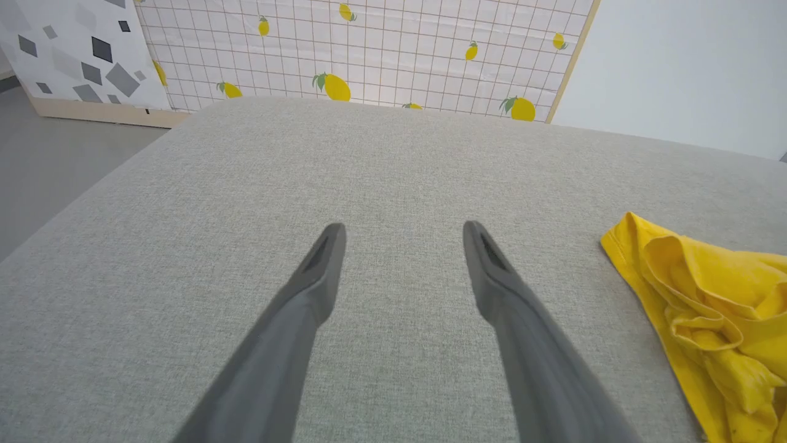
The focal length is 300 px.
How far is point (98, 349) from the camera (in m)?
0.165
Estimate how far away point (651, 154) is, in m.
0.399
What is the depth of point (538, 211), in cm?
26.7
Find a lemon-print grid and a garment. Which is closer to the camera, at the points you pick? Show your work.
Lemon-print grid: at (395, 51), depth ≈ 85.6 cm
Garment: at (709, 288), depth ≈ 17.6 cm
Comparison: 17.6 < 85.6
Answer: garment
